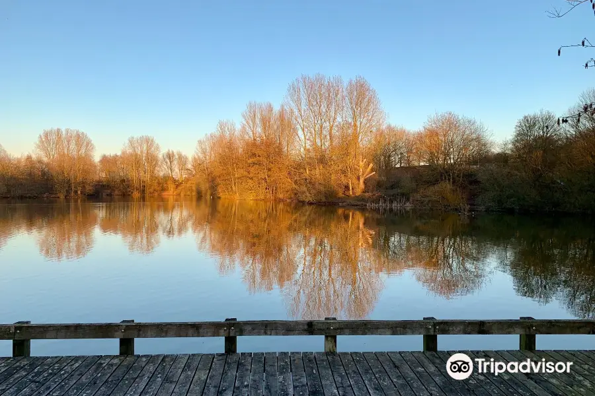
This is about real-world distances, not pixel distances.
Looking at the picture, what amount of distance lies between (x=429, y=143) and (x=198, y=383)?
3411 centimetres

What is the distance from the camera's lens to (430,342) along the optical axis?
3.91 metres

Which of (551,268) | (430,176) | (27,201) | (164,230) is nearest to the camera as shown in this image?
(551,268)

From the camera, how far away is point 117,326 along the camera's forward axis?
367 centimetres

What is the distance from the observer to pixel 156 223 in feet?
72.0

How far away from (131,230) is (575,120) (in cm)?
1886

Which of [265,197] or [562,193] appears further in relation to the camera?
[265,197]

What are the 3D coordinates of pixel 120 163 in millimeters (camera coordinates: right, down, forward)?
(-29814, -5851, 62000)

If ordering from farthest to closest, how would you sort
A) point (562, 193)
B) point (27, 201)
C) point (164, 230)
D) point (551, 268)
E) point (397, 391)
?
point (27, 201) > point (562, 193) > point (164, 230) > point (551, 268) > point (397, 391)

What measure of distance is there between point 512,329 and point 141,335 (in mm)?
3738

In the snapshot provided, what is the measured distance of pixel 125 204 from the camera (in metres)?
39.5

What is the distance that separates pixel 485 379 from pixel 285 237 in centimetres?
1307

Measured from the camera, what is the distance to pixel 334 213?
28.4 m

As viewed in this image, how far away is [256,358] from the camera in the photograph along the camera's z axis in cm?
372

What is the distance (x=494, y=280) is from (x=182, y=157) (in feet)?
224

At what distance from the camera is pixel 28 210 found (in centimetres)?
3014

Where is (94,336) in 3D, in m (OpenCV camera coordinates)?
(-1.99, 1.36, 3.60)

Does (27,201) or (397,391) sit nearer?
(397,391)

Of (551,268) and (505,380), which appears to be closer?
(505,380)

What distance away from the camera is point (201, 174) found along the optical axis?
60125mm

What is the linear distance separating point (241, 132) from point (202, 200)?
491 inches

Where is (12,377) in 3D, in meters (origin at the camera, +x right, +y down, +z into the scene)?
(-2.56, 1.61, 3.29)

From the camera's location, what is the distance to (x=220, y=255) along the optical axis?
12.4m
